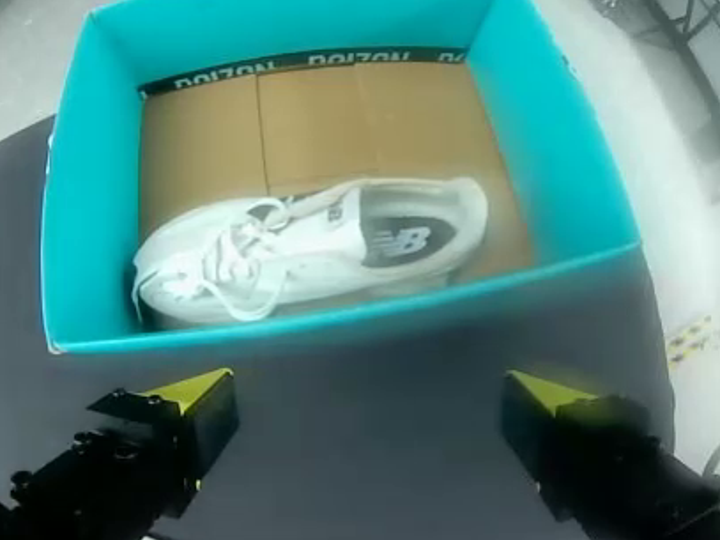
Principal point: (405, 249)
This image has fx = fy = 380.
What are the camera-frame x, y, z coordinates of the teal shoebox, in m? The axes are x forward, y right, z up. Answer: (0.308, -0.048, 0.220)
What translation vector, in m, points from the camera to the shoe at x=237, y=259? Axes: x forward, y right, z up. Answer: (0.253, -0.097, -0.013)
